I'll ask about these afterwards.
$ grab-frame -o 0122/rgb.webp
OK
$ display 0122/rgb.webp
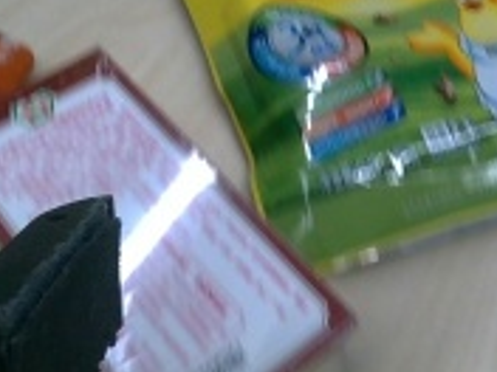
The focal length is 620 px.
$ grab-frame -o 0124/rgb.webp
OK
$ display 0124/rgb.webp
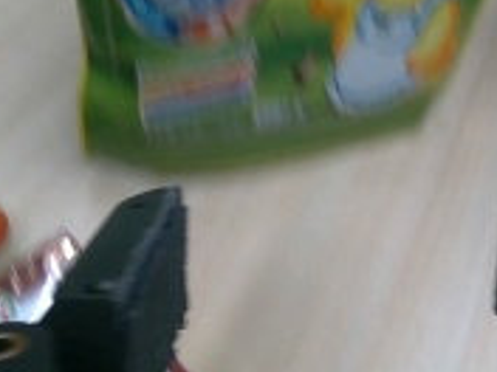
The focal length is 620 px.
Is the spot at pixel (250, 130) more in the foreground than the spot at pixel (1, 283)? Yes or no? No
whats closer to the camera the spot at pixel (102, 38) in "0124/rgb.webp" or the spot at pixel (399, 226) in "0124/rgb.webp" The spot at pixel (102, 38) in "0124/rgb.webp"
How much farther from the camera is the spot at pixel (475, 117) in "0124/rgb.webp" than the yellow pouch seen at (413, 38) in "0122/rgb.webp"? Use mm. 41 mm
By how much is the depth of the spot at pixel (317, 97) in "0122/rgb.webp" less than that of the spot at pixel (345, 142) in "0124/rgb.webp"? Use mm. 37 mm
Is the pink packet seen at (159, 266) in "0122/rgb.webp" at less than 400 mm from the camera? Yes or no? Yes
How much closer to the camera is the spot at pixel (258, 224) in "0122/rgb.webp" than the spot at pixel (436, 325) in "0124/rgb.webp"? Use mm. 34 mm
